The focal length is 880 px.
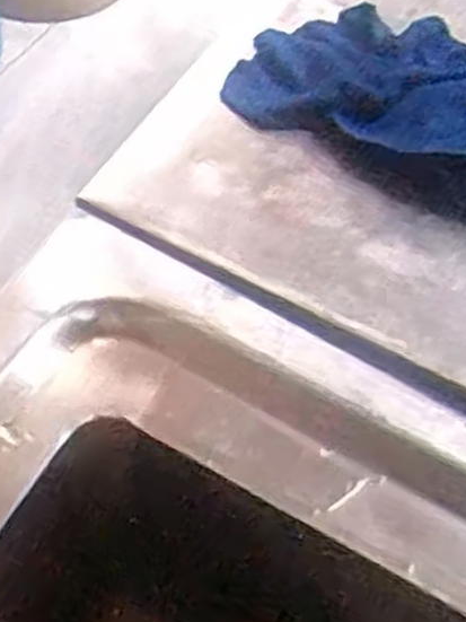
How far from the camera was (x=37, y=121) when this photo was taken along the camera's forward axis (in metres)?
1.417

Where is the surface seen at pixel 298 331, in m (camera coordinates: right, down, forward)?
(0.030, 0.009, 0.406)

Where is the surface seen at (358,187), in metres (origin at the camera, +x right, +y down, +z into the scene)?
(0.062, -0.061, 0.436)

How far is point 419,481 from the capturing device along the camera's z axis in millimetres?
375

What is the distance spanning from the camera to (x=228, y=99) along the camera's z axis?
0.467 meters

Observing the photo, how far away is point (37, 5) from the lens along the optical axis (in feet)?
5.016

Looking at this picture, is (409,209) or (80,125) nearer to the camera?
(409,209)

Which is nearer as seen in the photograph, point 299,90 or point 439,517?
point 439,517

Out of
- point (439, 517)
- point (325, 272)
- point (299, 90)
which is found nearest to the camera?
point (439, 517)

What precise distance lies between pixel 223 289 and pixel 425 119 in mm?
134

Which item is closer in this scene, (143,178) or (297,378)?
(297,378)

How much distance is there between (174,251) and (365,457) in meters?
0.130

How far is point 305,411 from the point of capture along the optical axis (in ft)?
1.272

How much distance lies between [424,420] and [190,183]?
0.159 meters

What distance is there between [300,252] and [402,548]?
138 mm

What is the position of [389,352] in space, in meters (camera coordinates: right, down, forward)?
(0.070, 0.018, 0.397)

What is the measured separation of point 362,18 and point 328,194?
4.60 inches

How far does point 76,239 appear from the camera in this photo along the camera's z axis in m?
0.416

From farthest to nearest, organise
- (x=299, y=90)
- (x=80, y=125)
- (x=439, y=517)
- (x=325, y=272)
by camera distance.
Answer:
(x=80, y=125) → (x=299, y=90) → (x=325, y=272) → (x=439, y=517)

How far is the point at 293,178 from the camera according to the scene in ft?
1.429

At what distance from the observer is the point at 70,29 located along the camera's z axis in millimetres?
1518

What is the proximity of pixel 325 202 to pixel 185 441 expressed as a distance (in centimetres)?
13.6

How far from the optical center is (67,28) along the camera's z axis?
151.5 cm
